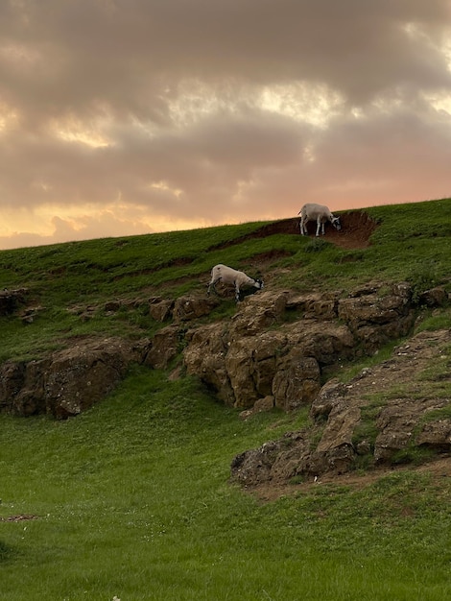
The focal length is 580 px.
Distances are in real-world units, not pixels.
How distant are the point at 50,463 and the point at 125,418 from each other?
4.38m

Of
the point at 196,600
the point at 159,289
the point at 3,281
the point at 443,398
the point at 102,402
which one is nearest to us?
the point at 196,600

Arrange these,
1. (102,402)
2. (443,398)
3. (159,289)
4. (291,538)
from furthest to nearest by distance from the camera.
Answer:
(159,289) → (102,402) → (443,398) → (291,538)

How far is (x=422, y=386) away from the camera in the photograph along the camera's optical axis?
1728 centimetres

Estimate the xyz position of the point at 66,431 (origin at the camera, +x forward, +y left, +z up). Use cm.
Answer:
(2789, 770, -635)

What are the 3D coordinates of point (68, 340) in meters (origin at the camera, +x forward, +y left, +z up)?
(34.31, 9.35, -2.37)

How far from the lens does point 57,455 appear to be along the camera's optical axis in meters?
25.5

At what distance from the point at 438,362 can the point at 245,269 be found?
66.2 ft

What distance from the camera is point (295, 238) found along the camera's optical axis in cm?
4091

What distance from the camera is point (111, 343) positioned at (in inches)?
1292

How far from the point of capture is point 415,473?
13359mm

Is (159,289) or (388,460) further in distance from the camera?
(159,289)

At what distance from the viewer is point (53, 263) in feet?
161

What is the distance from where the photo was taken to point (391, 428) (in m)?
15.0

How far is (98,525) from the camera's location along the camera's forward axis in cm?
1530

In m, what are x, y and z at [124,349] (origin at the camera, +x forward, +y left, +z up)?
(32.53, 5.72, -2.79)

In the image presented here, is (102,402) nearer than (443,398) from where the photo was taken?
No

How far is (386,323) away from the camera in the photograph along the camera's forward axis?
25.4 m

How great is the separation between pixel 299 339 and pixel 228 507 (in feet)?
38.7

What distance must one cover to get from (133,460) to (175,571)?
12.5 metres

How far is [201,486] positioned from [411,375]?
7645mm

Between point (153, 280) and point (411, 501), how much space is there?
1185 inches

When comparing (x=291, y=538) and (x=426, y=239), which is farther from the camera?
(x=426, y=239)
